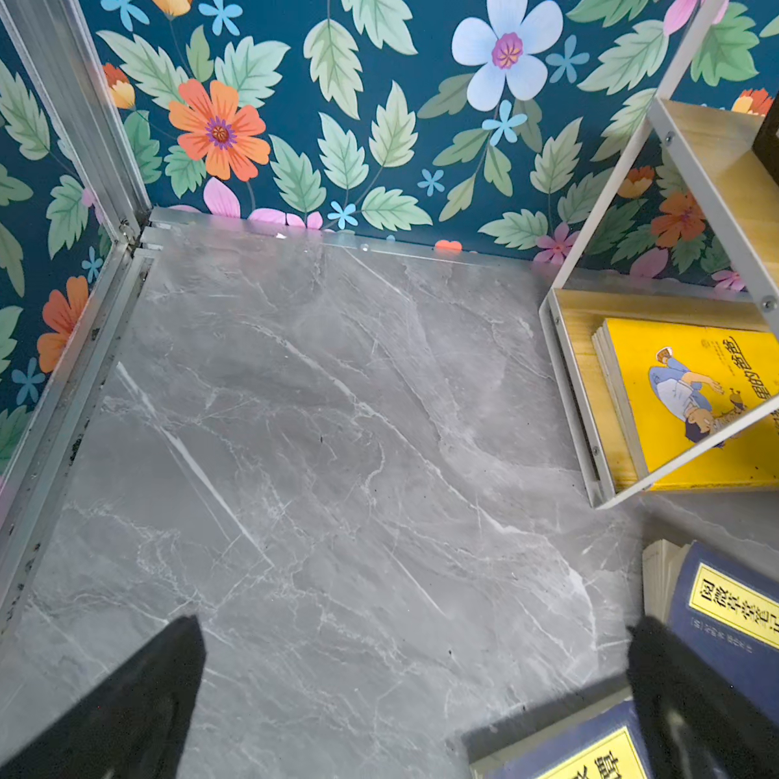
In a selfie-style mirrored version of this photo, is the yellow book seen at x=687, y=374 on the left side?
yes
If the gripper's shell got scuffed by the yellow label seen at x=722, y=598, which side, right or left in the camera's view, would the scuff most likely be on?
right
